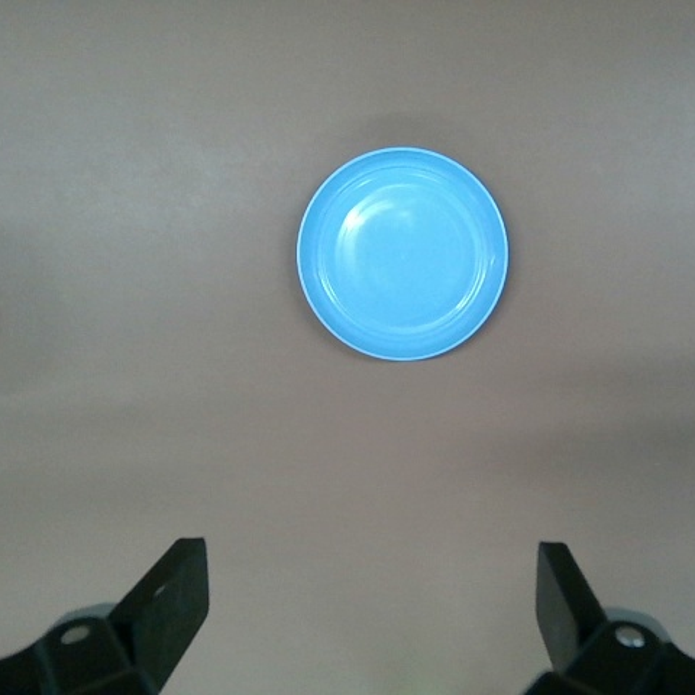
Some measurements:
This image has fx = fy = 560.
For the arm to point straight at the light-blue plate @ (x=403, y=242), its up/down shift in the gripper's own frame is 0.12 meters up.
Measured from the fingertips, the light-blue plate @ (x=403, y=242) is 0.40 meters away.
